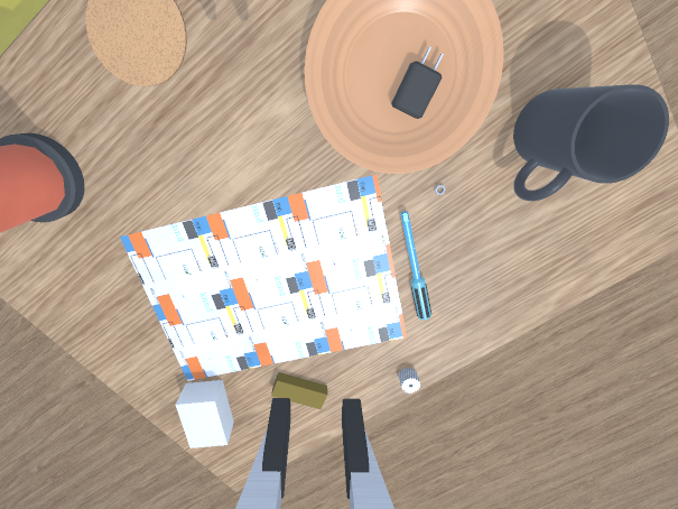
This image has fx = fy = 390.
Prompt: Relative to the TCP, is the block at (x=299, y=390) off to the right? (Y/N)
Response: N.

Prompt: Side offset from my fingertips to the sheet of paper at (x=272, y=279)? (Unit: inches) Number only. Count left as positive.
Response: +2.1

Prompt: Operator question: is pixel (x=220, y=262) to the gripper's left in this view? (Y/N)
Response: Y.

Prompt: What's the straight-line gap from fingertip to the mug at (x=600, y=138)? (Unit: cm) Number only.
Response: 39.2

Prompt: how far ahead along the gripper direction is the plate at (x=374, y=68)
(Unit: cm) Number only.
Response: 30.2

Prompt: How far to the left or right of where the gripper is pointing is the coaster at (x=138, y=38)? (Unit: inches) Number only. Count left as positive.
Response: +6.6

